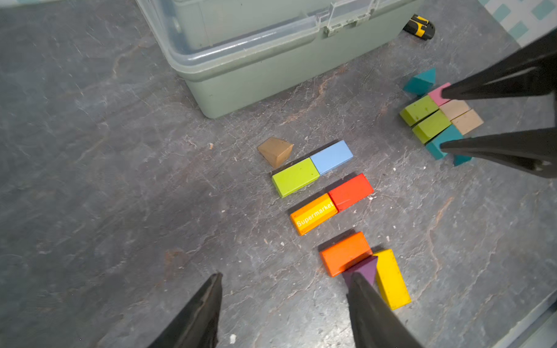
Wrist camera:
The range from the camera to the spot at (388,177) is 31.0 cm.
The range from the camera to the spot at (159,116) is 30.5 cm.
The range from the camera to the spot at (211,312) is 8.5 cm.
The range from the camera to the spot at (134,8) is 36.7 cm.
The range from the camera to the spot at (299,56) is 27.3 cm.
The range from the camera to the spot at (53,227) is 24.7 cm.
